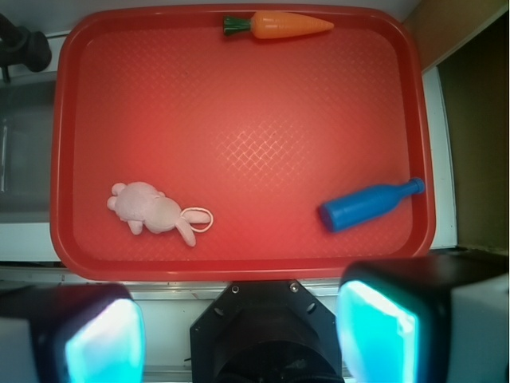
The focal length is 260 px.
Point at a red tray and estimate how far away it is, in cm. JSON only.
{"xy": [238, 120], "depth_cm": 28.5}
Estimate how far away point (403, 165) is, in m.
0.284
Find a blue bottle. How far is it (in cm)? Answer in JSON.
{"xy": [369, 205], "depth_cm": 26.1}
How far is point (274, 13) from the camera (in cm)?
27.2
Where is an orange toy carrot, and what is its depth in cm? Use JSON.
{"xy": [280, 25], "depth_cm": 27.4}
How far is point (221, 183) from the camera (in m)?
0.279
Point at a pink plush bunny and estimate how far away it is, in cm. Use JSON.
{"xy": [154, 211], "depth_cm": 25.7}
